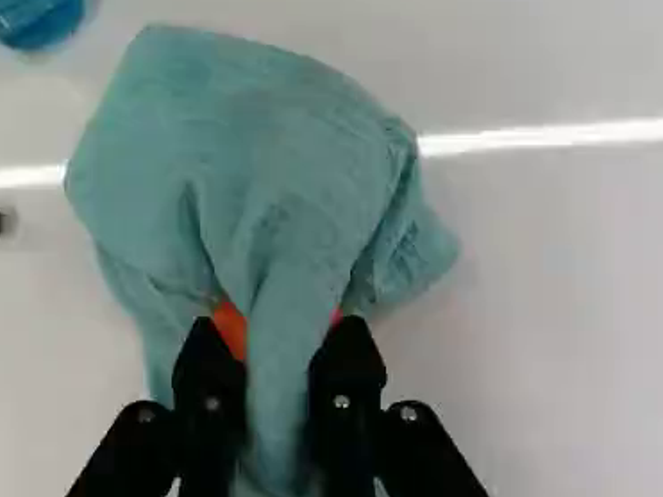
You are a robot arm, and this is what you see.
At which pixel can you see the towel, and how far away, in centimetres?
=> <242, 154>, 15 cm
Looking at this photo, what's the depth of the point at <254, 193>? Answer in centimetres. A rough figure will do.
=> 14
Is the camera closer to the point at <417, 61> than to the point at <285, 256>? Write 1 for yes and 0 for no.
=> 0
